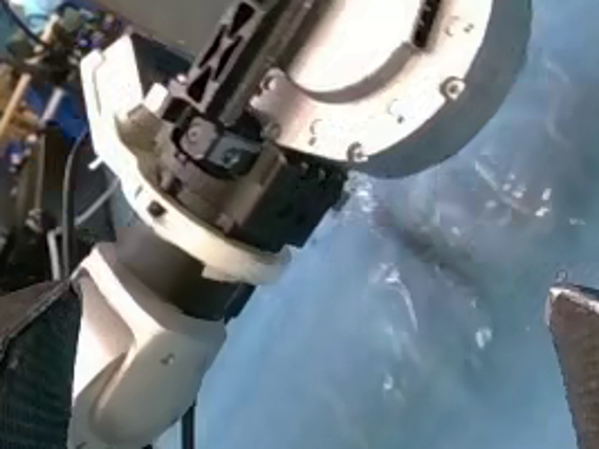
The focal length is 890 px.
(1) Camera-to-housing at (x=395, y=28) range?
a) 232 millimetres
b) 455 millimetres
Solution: a) 232 millimetres
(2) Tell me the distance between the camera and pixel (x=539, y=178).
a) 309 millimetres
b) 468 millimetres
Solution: a) 309 millimetres
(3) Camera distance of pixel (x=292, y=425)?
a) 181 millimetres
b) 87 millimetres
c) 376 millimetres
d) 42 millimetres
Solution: c) 376 millimetres
